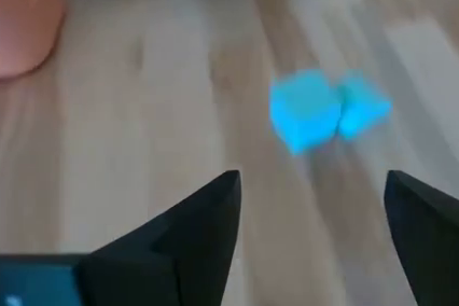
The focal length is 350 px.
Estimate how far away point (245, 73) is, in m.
0.229
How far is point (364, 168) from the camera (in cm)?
19.3
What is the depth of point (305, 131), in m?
0.189
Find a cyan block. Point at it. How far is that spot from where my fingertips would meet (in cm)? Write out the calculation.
Where the fingertips would meet: pixel (316, 187), depth ≈ 10.9 cm
Cyan block: pixel (304, 99), depth ≈ 19.1 cm
Forward = object depth − fingertip depth = 19.1 − 10.9 = 8.2 cm
Right of the fingertips ≈ 0.1 cm
Down from the fingertips ≈ -3.3 cm
Distance = √(forward² + right² + down²) = √(8.2² + 0.1² + (-3.3)²) = 8.8 cm
